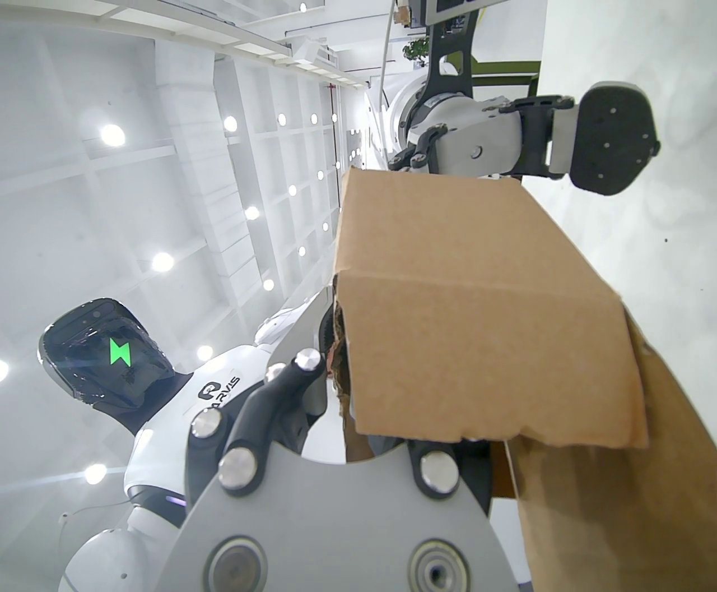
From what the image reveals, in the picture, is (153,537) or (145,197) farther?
(145,197)

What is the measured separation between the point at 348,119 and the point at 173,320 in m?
5.799

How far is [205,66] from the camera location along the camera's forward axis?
3774 millimetres

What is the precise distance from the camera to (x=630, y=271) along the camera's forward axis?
24.5cm

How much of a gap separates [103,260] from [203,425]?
14.515ft

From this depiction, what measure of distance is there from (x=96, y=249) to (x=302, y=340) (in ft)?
14.398

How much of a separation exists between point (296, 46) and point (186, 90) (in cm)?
196.9

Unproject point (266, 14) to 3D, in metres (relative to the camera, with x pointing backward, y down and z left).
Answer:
(-4.111, -4.359, 1.474)

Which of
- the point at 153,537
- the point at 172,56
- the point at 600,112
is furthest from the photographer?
the point at 172,56

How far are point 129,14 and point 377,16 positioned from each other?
3.324 meters

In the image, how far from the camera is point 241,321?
4906 millimetres

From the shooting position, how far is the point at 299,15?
395.8cm

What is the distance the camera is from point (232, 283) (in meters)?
4.732

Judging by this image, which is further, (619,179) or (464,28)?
(464,28)

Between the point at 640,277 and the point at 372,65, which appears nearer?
the point at 640,277

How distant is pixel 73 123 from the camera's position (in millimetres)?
2688

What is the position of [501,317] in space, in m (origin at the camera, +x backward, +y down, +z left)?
(-0.062, 0.009, -0.034)

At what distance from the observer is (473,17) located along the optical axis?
168mm

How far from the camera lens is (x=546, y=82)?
42.0 centimetres

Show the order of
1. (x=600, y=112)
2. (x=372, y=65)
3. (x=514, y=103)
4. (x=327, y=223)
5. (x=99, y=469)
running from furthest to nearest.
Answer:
1. (x=327, y=223)
2. (x=372, y=65)
3. (x=99, y=469)
4. (x=514, y=103)
5. (x=600, y=112)

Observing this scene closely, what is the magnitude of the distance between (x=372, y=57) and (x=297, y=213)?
11.707 feet

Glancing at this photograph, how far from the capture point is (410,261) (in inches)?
2.76

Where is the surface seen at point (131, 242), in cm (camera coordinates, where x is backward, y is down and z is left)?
(-350.3, -49.5, 307.2)
